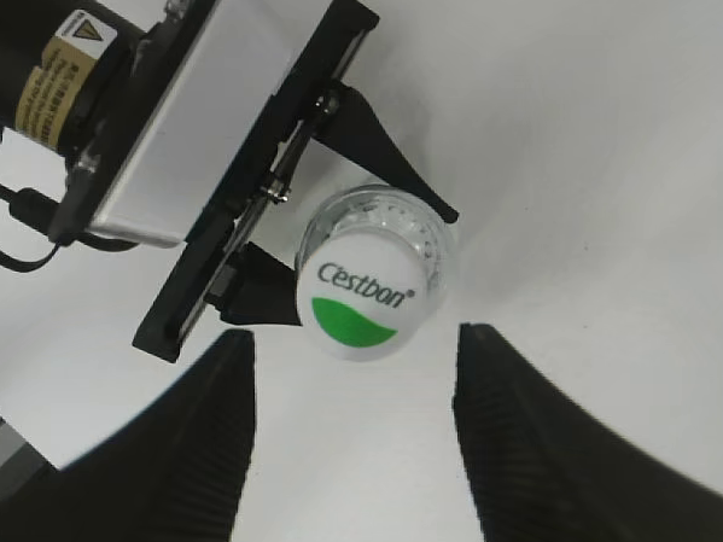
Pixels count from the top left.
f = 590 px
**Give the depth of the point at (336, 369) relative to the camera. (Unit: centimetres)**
Looks like 33.1cm.

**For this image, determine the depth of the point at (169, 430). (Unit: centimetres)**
The point at (169, 430) sits about 8.2cm away.

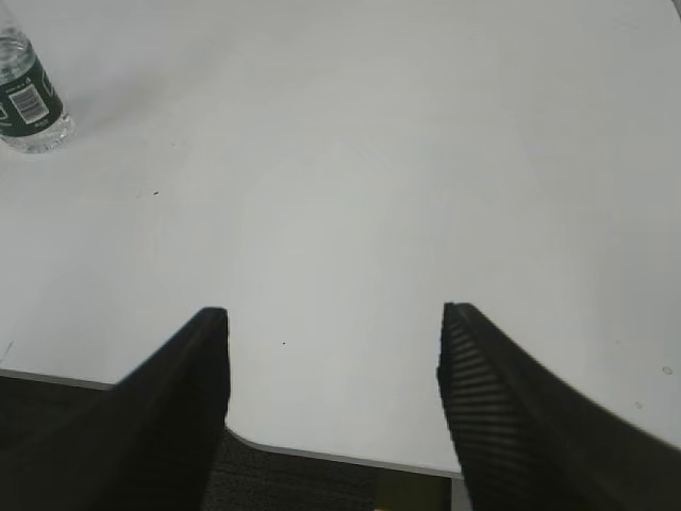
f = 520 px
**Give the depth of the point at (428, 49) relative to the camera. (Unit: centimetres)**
Looks like 56.8cm.

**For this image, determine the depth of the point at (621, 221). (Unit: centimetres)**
The point at (621, 221) sits about 43.7cm away.

